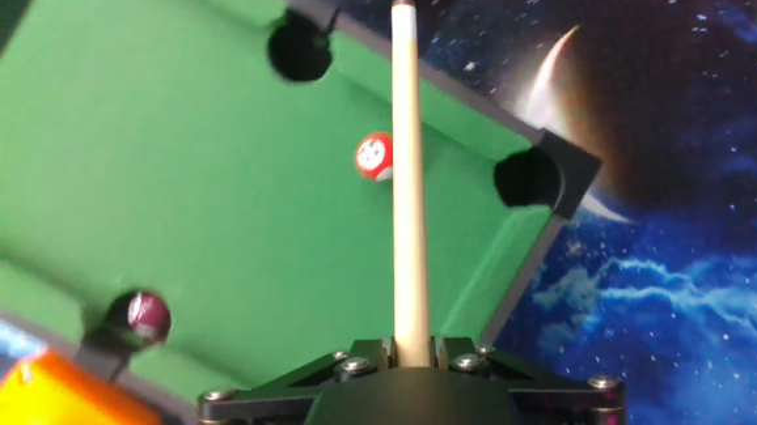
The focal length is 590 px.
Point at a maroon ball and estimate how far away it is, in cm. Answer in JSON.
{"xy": [149, 318], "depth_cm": 32.1}
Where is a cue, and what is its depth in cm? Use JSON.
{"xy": [411, 315], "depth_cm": 16.3}
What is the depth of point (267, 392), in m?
0.122
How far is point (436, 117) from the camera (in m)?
0.315
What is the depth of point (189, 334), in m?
0.322
